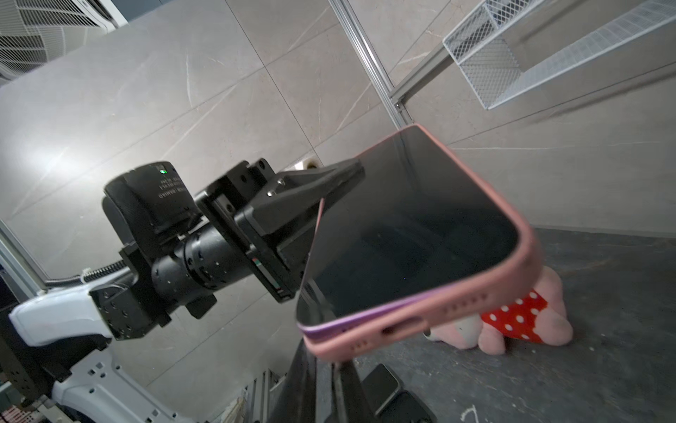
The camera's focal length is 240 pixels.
- Depth of the point at x=433, y=368 from the viewer? Answer in cm. Roughly is fine.
= 39
- Check if the point at x=225, y=324 is closer to camera than the case at x=421, y=330. Answer yes or no.
= No
- At what distance from the camera does the pink plush toy at x=512, y=322 appear? Answer in cm. Roughly is fine.
= 33
- How far from the camera would you say the point at x=562, y=273 is? Answer in cm. Roughly is fine.
= 40
- In this image, which is closer: the point at x=115, y=281 or the point at x=596, y=45?
= point at x=115, y=281
- Let me know the depth of the point at x=449, y=75. Answer in cm. Roughly is fine.
= 55
- How far away from the viewer does the point at x=143, y=324 sit? Answer in cm. Roughly is fine.
= 20
